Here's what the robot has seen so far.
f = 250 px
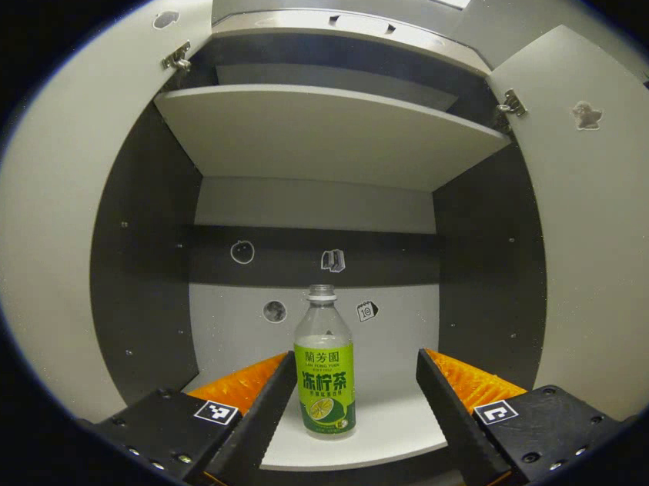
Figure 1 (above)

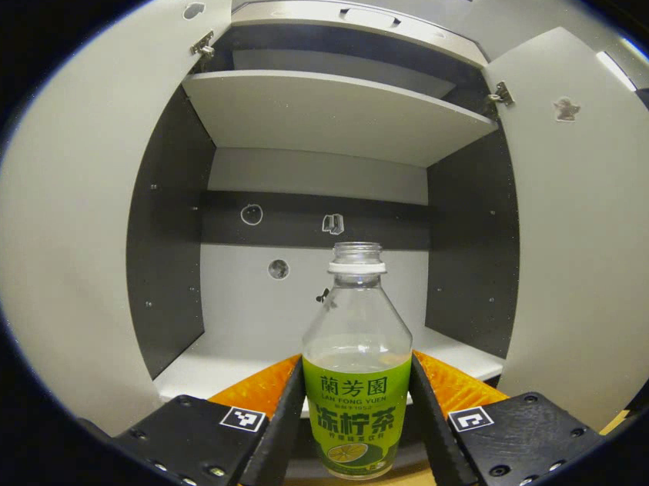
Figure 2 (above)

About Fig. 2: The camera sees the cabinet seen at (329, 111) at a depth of 338 millimeters.
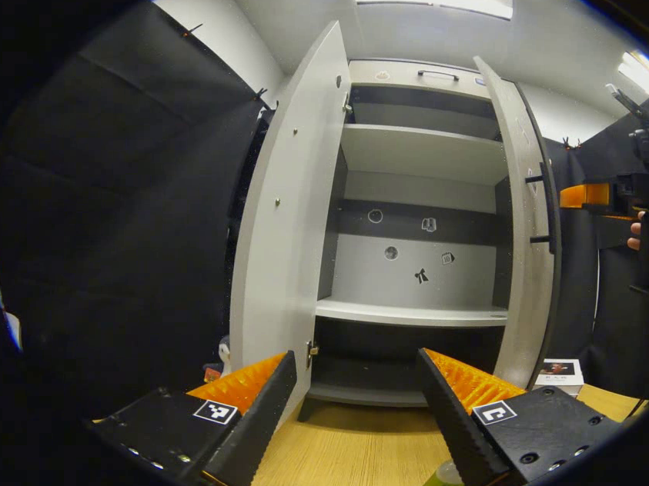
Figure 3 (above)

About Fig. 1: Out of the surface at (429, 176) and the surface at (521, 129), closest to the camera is the surface at (521, 129).
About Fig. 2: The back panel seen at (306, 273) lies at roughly 475 millimeters from the camera.
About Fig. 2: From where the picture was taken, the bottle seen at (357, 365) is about 104 millimeters away.
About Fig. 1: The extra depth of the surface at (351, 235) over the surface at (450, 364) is 328 millimeters.
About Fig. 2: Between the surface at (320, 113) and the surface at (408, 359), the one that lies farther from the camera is the surface at (320, 113).
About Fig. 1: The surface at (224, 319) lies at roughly 392 millimeters from the camera.
